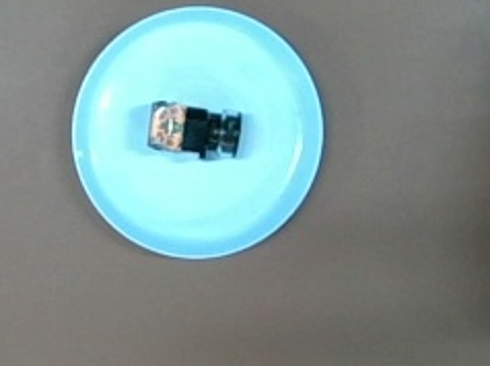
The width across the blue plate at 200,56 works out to 19 cm.
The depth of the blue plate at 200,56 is 60 cm.
